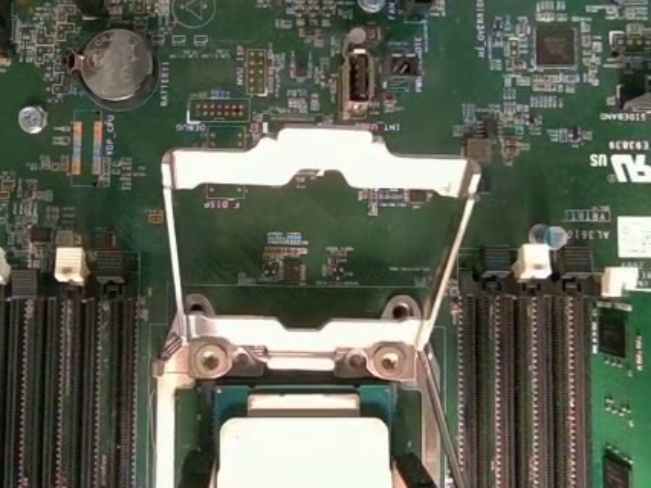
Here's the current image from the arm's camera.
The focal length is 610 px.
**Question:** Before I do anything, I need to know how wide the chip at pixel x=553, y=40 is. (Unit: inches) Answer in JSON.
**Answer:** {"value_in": 0.4}

